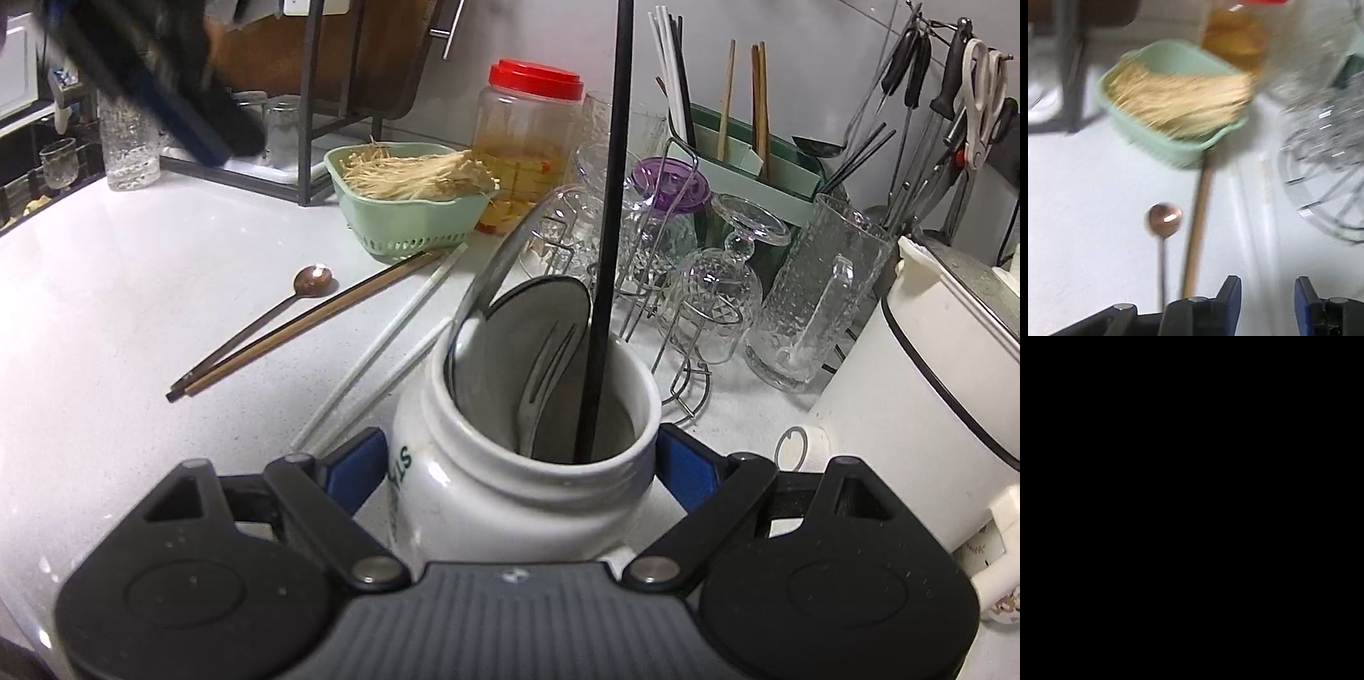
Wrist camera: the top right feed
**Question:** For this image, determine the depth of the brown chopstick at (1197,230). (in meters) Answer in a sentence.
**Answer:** The estimated depth of the brown chopstick at (1197,230) from the camera is 0.319 m.

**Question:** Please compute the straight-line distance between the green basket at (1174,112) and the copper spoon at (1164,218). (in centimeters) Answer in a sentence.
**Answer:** The green basket at (1174,112) and the copper spoon at (1164,218) are 10.2 cm apart.

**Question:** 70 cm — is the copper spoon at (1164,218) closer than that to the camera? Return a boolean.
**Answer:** True

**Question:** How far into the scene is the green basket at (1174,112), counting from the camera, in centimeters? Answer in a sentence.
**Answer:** The camera sees the green basket at (1174,112) at a depth of 32.9 cm.

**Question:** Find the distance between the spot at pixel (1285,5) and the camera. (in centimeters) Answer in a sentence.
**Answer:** The z-distance from the camera to the spot at pixel (1285,5) is 35.2 cm.

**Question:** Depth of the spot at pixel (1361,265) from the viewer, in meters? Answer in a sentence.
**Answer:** Seen from the camera, the spot at pixel (1361,265) lies at a depth of 0.327 m.

